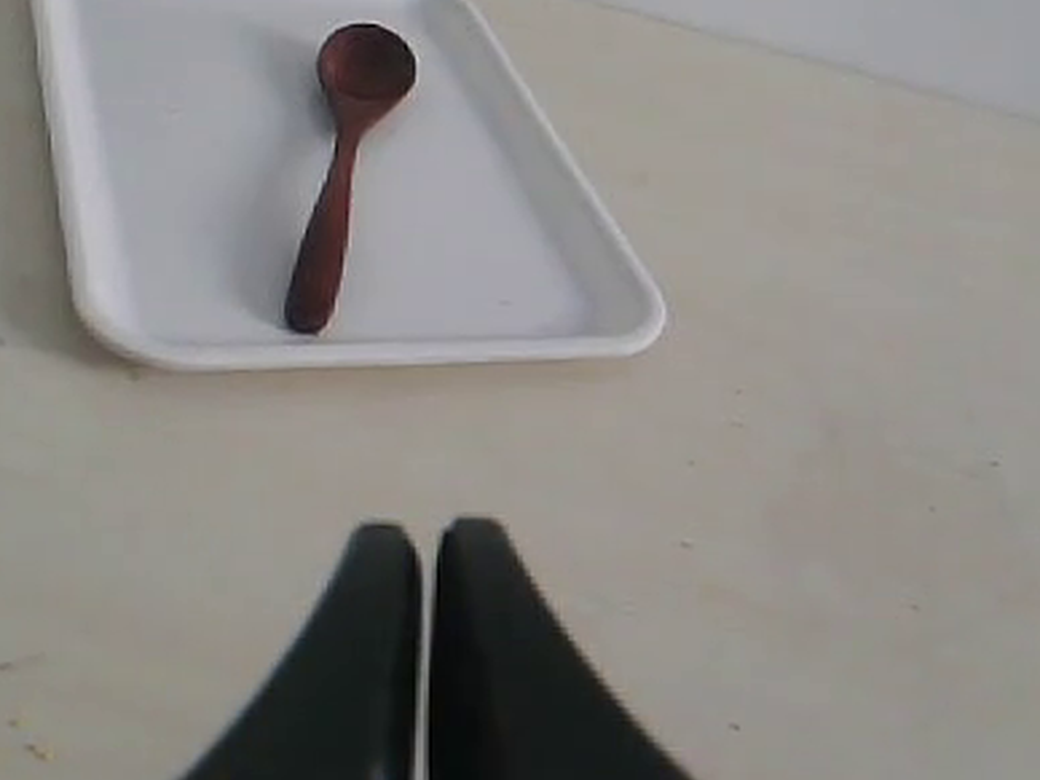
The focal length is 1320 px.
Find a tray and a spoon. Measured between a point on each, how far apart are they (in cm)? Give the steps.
Tray: pixel (186, 111), depth ≈ 49.6 cm
Spoon: pixel (365, 65), depth ≈ 51.8 cm
Gap across the image ≈ 6.9 cm
Depth gap = 51.8 - 49.6 = 2.2 cm
Distance = √(gap across the image² + depth gap²) = √(6.9² + 2.2²) = 7.2 cm
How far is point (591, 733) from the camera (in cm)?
8.2
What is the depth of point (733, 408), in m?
0.431
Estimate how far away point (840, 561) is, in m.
0.386
